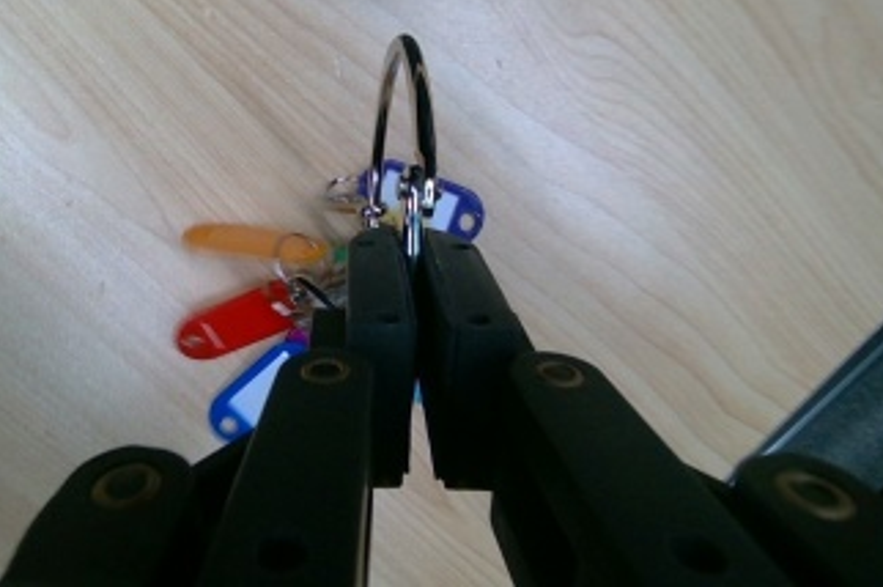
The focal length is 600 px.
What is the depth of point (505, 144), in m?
0.216
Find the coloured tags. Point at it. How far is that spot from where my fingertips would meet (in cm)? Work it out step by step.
Where the fingertips would meet: at (405, 292), depth ≈ 11.2 cm
Coloured tags: at (234, 322), depth ≈ 20.6 cm
Ahead = object depth - fingertip depth = 20.6 - 11.2 = 9.4 cm
Right of the fingertips ≈ -5.1 cm
Down from the fingertips ≈ 1.6 cm
Straight-line distance = sqrt(ahead^2 + right^2 + down^2) = sqrt(9.4^2 + (-5.1)^2 + 1.6^2) = 10.8 cm
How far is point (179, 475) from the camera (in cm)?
5.8
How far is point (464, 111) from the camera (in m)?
0.212
